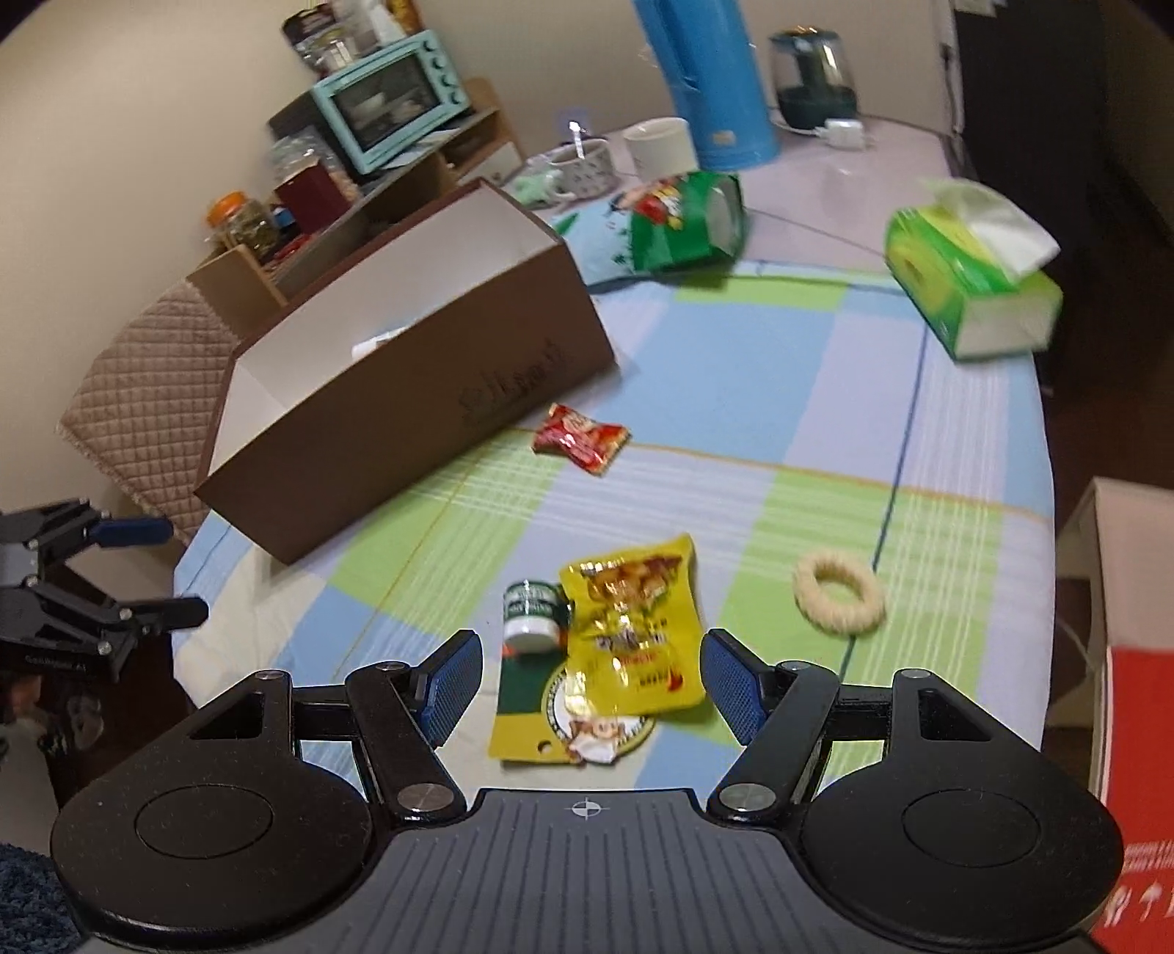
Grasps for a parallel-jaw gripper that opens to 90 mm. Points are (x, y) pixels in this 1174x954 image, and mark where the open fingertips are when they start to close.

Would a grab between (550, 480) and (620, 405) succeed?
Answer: Yes

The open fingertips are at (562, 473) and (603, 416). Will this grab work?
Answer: Yes

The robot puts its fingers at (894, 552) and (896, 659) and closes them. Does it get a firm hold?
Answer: No

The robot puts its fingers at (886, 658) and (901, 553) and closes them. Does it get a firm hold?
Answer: No

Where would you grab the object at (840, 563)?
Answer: [[802, 640], [869, 557]]

